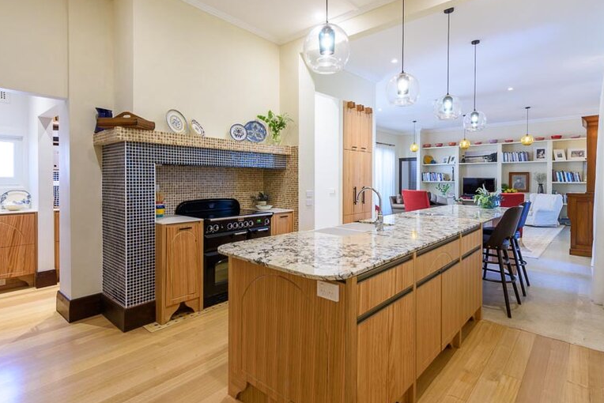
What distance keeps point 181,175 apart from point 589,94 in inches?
315

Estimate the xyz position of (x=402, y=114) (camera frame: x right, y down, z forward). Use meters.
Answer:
(2.55, -2.19, 8.39)

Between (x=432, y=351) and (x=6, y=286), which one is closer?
(x=432, y=351)

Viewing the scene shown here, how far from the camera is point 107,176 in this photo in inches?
117

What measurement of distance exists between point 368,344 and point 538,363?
5.23ft

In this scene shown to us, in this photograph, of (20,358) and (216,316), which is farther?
(216,316)

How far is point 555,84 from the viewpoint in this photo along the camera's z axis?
6.09 meters

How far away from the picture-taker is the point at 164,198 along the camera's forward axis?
3229 millimetres

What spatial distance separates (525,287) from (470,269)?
5.62ft

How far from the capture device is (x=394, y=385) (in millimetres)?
1594

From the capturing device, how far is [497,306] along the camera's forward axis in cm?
319

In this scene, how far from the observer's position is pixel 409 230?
2.28 meters

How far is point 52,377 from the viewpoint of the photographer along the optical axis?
202 centimetres

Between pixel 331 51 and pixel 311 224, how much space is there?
90.9 inches

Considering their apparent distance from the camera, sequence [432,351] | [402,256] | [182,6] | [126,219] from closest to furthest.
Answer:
[402,256] → [432,351] → [126,219] → [182,6]

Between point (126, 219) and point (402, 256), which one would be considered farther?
point (126, 219)

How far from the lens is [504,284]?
2.87m

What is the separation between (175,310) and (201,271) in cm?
39

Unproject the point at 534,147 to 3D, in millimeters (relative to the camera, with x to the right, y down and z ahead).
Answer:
(6356, -1479, 9133)

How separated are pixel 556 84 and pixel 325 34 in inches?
240

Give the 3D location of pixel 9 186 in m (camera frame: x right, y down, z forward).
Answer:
(-3.73, -0.19, 4.13)

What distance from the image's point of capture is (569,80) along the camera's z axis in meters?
5.81

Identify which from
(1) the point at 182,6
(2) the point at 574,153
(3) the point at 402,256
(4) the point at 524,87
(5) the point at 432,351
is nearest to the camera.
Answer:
(3) the point at 402,256
